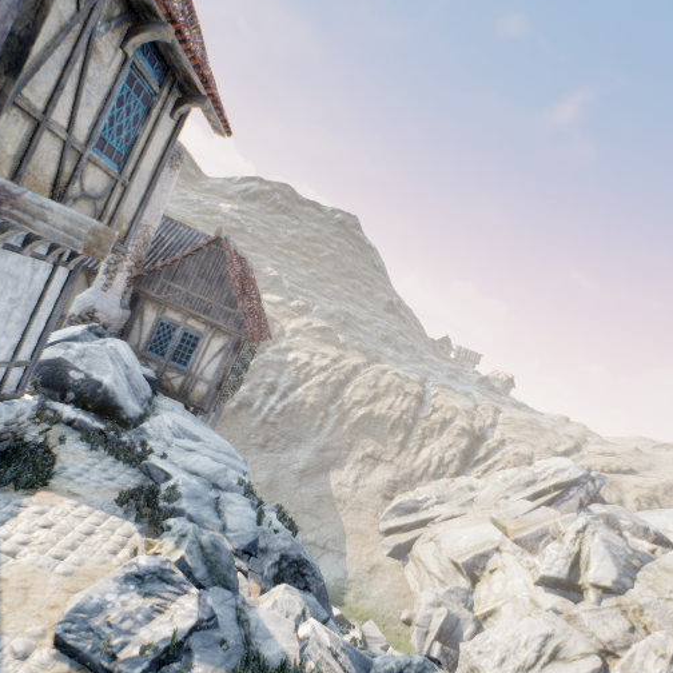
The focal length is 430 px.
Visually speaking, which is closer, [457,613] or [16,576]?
[16,576]

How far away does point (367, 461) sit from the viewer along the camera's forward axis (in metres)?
40.5

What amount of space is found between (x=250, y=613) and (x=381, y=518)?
3040 centimetres

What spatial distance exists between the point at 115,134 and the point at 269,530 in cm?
736

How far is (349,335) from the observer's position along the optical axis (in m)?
69.1

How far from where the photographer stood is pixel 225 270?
596 inches

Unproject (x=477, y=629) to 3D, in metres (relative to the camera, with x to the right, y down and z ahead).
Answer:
(7.81, 16.27, 23.32)

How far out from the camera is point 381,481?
38322 mm

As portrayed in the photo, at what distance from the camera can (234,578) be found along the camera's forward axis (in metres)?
6.31

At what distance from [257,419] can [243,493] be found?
31376 millimetres

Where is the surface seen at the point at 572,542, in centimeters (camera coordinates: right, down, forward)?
(1424, 1249, 2540)

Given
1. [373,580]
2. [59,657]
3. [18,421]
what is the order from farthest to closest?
1. [373,580]
2. [18,421]
3. [59,657]

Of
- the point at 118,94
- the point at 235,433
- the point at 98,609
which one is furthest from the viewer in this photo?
the point at 235,433

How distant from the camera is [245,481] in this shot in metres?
10.2

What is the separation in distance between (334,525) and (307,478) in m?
5.16

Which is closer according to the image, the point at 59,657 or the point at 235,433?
the point at 59,657

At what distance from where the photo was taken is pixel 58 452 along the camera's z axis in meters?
8.30

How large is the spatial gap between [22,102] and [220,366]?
444 inches

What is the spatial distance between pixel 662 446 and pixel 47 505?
84110 millimetres

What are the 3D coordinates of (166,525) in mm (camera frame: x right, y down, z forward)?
(-2817, 3141, 7081)

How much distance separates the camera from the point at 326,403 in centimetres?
4655

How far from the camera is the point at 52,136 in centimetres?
518
